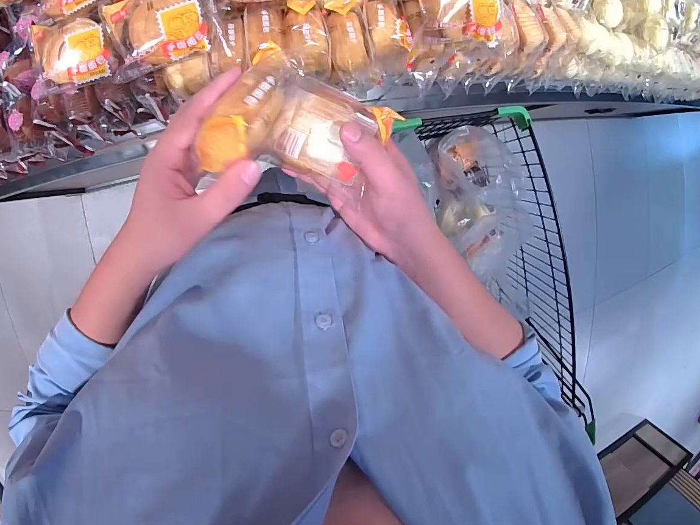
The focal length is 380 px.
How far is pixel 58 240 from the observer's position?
126.7 centimetres

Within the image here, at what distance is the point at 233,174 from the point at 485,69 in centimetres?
44.0

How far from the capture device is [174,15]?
0.848 ft

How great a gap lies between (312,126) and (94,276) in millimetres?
221

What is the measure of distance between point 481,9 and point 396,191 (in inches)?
8.72

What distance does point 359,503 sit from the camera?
174 mm

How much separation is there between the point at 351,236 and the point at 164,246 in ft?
0.545

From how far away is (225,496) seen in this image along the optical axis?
0.515 feet

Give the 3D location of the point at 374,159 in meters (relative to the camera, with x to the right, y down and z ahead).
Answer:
(0.020, -0.078, 0.280)

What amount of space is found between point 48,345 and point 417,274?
0.356 m

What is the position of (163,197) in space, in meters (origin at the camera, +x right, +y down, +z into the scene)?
(-0.129, -0.044, 0.235)

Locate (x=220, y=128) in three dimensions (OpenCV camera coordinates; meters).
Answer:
(-0.080, -0.084, 0.215)

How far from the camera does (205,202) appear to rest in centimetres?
23.7

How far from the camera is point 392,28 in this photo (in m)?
0.355

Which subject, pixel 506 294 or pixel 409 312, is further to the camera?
pixel 506 294

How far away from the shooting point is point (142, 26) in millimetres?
258

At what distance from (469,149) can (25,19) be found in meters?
0.901

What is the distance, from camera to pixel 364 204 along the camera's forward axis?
1.077 ft

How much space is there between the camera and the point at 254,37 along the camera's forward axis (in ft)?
1.106
